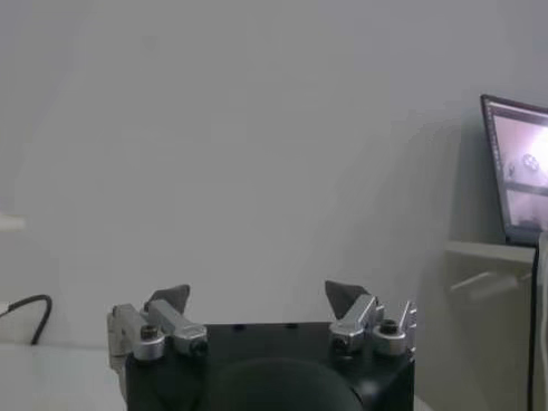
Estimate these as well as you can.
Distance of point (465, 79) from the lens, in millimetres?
about 661mm

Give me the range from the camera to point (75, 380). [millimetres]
about 408mm

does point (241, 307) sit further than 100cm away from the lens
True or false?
false

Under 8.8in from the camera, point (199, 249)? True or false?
false

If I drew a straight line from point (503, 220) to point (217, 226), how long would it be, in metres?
about 0.422m

